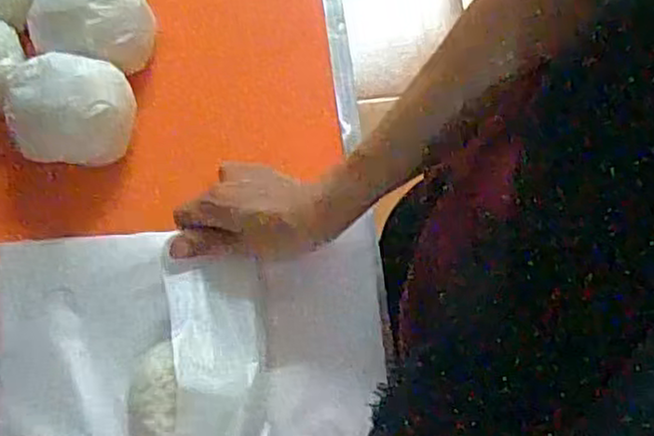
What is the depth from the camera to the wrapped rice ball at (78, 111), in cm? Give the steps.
Opposite edges: (3, 110), (136, 110)
True size parallel to the image plane ~ 9.6 cm
Size in the image = 136 - 3 = 133 px
Focal length ~ 720 px
Distance = focal length * true size / size in the image = 720 * 9.6 / 133 = 52.0 cm
